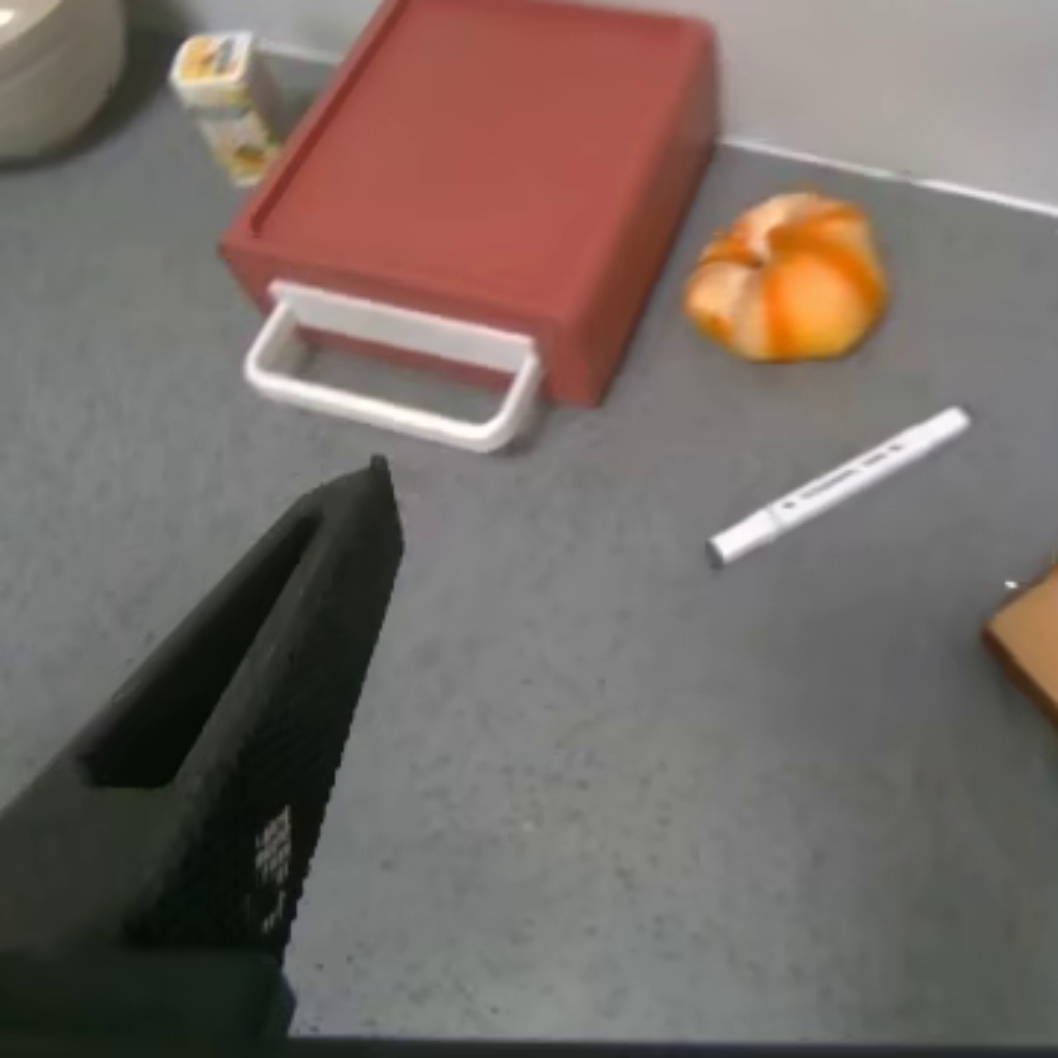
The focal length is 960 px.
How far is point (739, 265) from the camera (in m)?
0.510
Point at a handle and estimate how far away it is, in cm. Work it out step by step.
Pixel: (318, 310)
Edges: (379, 428), (408, 311)
Apparent size = sqrt((408 - 379)^2 + (428 - 311)^2) = 121 px
Real size: about 6.1 cm
Depth = focal length * real size / apparent size = 960 * 6.1 / 121 = 48.4 cm
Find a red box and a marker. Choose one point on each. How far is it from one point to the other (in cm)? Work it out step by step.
Red box: pixel (477, 189), depth: about 47.7 cm
Marker: pixel (847, 480), depth: about 45.8 cm
Offset in the image plane: about 23.4 cm
Depth offset = 47.7 - 45.8 = 1.9 cm
Total distance = sqrt(offset in the image plane^2 + depth offset^2) = sqrt(23.4^2 + 1.9^2) = 23.5 cm
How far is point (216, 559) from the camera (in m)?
0.485
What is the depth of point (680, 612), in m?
0.450
